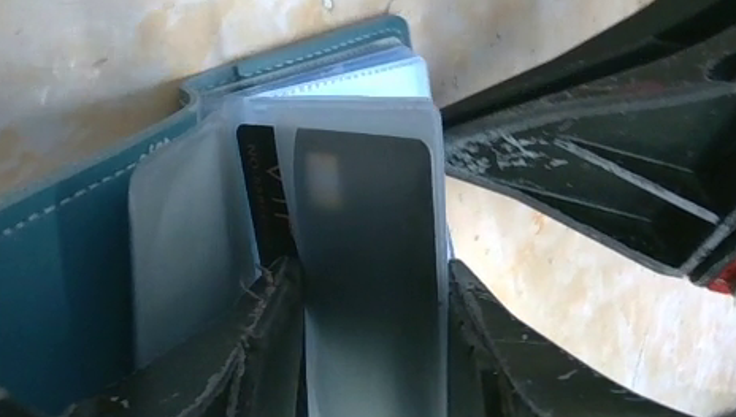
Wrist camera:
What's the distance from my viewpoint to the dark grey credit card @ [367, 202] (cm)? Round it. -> 14 centimetres
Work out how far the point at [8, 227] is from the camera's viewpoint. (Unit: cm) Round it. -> 12 centimetres
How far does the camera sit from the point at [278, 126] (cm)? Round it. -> 15 centimetres
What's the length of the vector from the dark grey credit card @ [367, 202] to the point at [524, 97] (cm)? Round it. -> 7 centimetres
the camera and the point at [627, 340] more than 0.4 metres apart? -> no
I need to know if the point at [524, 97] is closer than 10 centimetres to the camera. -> no
